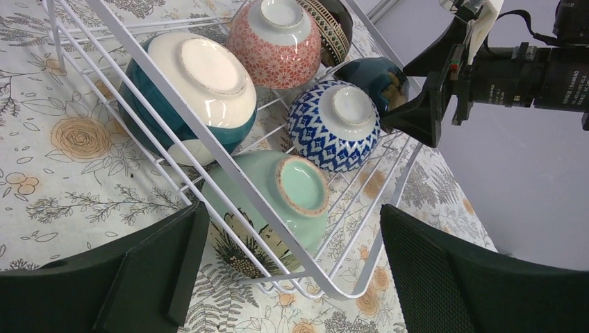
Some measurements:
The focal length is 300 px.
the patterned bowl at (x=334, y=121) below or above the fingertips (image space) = above
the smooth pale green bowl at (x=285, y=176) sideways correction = left 0.6 cm
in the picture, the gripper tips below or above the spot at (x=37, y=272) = above
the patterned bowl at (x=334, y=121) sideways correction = right 4.3 cm
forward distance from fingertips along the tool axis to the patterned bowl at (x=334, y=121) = 16.4 cm
